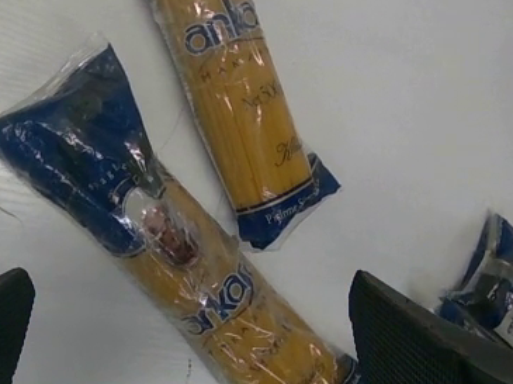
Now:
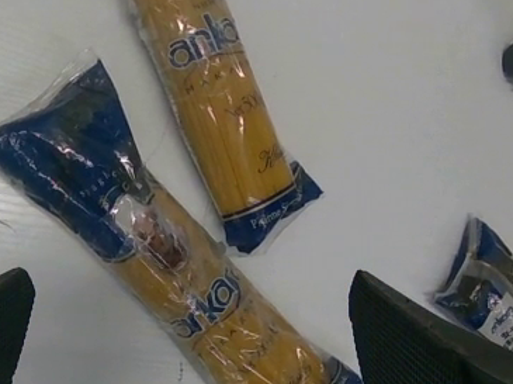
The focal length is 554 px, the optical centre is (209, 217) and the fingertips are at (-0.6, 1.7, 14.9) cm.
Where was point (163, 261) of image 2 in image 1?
[174, 257]
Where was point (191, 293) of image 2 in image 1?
[203, 290]
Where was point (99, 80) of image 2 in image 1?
[109, 67]
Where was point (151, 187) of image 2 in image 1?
[162, 180]
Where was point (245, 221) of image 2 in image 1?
[260, 216]
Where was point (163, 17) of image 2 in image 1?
[180, 0]
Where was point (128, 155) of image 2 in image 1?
[139, 146]
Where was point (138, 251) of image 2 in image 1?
[148, 246]
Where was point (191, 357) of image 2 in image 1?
[202, 354]
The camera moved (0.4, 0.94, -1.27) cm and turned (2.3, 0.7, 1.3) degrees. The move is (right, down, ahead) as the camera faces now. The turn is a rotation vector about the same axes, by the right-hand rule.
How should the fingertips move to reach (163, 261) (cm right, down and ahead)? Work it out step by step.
In image 1: (174, 257)
Lens distortion: small
Without the rotation = (174, 257) rotated by (-2.3, -0.7, -1.3) degrees = (168, 280)
Disparity in y = 280 − 261 = 19 px
Pixels from centre = 280 − 217 = 63 px
Depth = (focal length × move down − pixels from centre × move ahead) ÷ disparity = (554 × 0.94 − 63 × (-1.27)) ÷ 19 = (520.76 − (-80.01)) ÷ 19 = 600.77 ÷ 19 = 31.6 cm
Right of the camera = (x − centre x) × depth ÷ focal length = (163 − 209) × 31.6 ÷ 554 = -2.6 cm
Down from the camera = (y − centre y) × depth ÷ focal length = (261 − 217) × 31.6 ÷ 554 = 2.5 cm
Offset = (right, down, depth) − fingertips = (-2.6, 2.5, 31.6) − (-0.6, 1.7, 14.9) = (-2.0, 0.8, 16.7) cm
Between the fingers? no
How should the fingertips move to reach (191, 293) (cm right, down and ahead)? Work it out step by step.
In image 1: (203, 290)
Lens distortion: small
Without the rotation = (203, 290) rotated by (-2.3, -0.7, -1.3) degrees = (198, 313)
Disparity in y = 313 − 293 = 20 px
Pixels from centre = 313 − 217 = 96 px
Depth = (focal length × move down − pixels from centre × move ahead) ÷ disparity = (554 × 0.94 − 96 × (-1.27)) ÷ 20 = (520.76 − (-121.92)) ÷ 20 = 642.68 ÷ 20 = 32.1 cm
Right of the camera = (x − centre x) × depth ÷ focal length = (191 − 209) × 32.1 ÷ 554 = -1.0 cm
Down from the camera = (y − centre y) × depth ÷ focal length = (293 − 217) × 32.1 ÷ 554 = 4.4 cm
Offset = (right, down, depth) − fingertips = (-1.0, 4.4, 32.1) − (-0.6, 1.7, 14.9) = (-0.4, 2.7, 17.2) cm
Between the fingers? no
